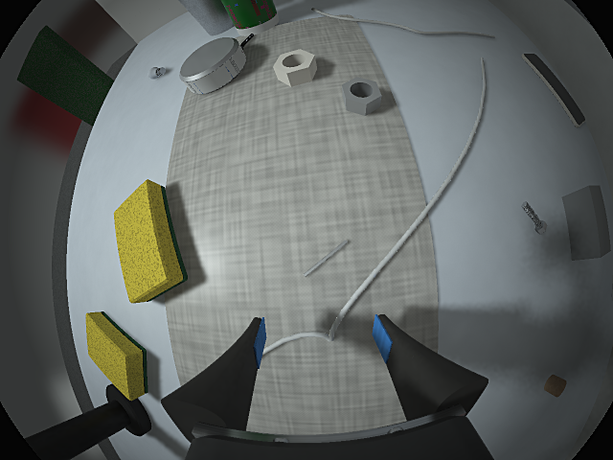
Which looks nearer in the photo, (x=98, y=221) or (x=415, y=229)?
(x=415, y=229)

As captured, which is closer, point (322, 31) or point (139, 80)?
point (322, 31)

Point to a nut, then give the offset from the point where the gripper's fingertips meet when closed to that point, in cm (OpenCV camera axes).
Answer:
[361, 89], offset (4.3, -19.2, 4.5)

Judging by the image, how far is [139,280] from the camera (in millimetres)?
157

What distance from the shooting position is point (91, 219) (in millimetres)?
234

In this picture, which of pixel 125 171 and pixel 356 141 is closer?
pixel 356 141

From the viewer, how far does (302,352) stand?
152 millimetres

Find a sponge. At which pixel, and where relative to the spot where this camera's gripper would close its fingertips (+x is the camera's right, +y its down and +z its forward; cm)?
[147,244], offset (-15.1, -4.7, 3.5)

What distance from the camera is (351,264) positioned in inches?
6.18

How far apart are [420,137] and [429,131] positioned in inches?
0.53

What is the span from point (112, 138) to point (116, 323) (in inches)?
12.15

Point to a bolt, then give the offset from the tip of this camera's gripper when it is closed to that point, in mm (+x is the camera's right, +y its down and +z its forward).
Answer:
(534, 219), offset (206, -70, -1)

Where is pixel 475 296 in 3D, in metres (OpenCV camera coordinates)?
(0.138, 0.054, 0.136)

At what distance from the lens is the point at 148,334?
181 millimetres

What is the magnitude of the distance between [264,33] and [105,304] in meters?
0.450

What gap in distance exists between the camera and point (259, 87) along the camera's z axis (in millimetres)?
201

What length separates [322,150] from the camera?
0.574 ft

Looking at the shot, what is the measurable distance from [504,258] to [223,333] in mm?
255

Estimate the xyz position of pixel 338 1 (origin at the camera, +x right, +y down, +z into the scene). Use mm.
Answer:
(54, -386, 221)

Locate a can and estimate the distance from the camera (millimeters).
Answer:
[213,65], 178 millimeters

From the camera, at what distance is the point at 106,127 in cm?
27.2
